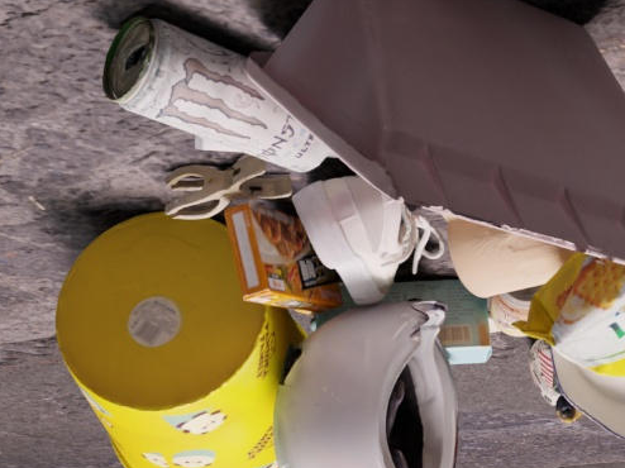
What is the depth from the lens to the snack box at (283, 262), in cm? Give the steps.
Edge pixels: (264, 200), (291, 310)
True size across the view ≈ 9.4 cm
Size in pixels = √((291 − 264)² + (310 − 200)²) = 113 px
Focal length ≈ 1160 px
Depth = focal length × true size / size in pixels = 1160 × 9.4 / 113 = 96.5 cm
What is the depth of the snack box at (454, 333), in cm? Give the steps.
Edge pixels: (317, 314), (491, 355)
True size across the view ≈ 18.0 cm
Size in pixels = √((491 − 317)² + (355 − 314)²) = 179 px
Depth = focal length × true size / size in pixels = 1160 × 18.0 / 179 = 116.6 cm
